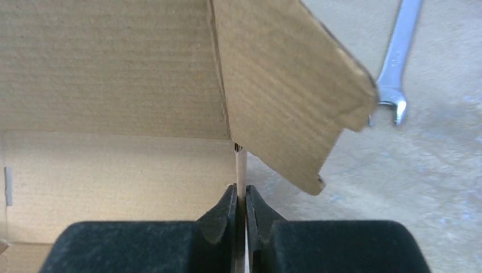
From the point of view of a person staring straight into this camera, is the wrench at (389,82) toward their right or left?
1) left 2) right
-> 1
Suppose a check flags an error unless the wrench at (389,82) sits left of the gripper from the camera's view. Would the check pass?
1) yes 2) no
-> 2
